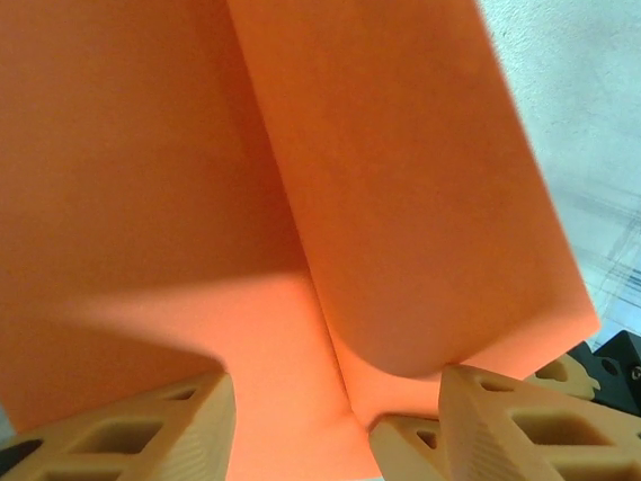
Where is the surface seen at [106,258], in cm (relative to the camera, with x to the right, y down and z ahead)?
(-3.2, 0.3, 6.7)

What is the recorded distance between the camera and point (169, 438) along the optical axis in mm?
67

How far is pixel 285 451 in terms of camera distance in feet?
0.376

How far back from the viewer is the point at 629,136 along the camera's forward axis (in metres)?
0.248

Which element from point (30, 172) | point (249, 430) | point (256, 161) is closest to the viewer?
point (30, 172)

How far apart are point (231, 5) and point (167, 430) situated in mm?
65

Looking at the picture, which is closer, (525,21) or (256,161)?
(256,161)

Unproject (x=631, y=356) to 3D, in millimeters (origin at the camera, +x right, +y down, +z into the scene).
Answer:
(107, 40, 148)

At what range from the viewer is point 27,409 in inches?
2.66

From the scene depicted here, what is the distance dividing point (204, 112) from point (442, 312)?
2.12 inches

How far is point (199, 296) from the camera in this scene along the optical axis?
8.0cm

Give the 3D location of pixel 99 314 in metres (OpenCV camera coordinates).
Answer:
(-0.035, 0.012, 0.070)

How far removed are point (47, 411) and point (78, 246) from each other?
1.10 inches

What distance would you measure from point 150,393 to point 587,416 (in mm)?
74

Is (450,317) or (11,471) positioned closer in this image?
(11,471)

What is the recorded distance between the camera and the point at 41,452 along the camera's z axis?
6.4 centimetres

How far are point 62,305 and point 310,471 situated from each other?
0.088 metres

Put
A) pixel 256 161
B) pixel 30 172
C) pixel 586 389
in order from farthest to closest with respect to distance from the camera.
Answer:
pixel 586 389
pixel 256 161
pixel 30 172

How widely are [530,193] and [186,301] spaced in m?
0.062

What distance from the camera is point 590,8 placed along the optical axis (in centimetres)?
14.1

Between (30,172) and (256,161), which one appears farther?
(256,161)

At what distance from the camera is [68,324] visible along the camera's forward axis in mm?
67

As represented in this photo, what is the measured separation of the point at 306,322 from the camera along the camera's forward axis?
0.099 metres
